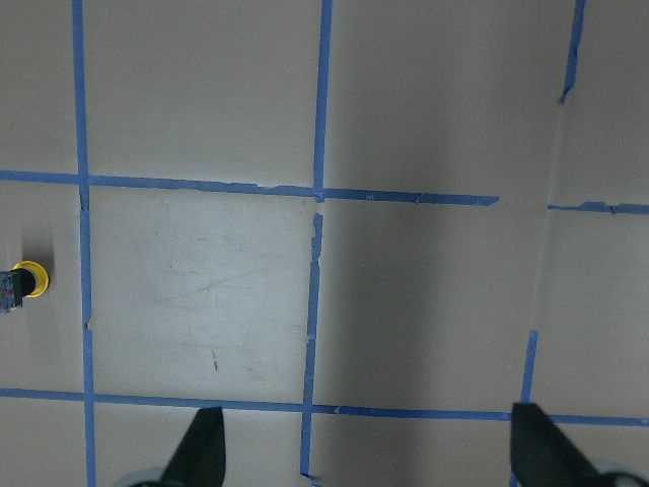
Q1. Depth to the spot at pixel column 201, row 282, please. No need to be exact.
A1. About 50 cm from the camera.

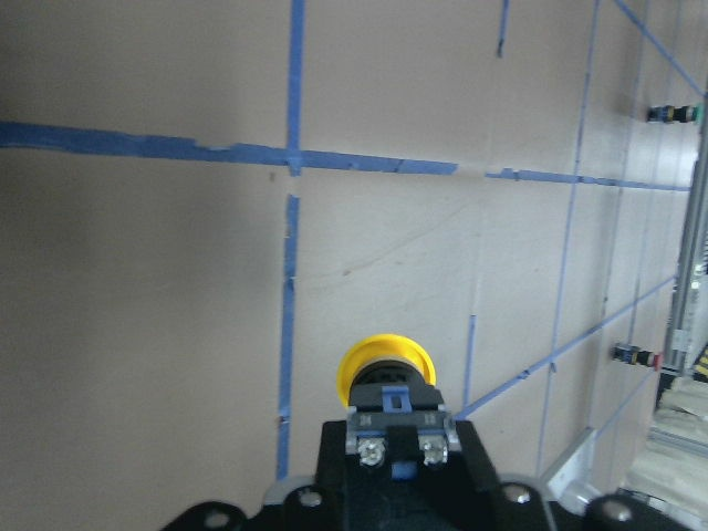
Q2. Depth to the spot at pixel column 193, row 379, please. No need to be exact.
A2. About 27 cm from the camera.

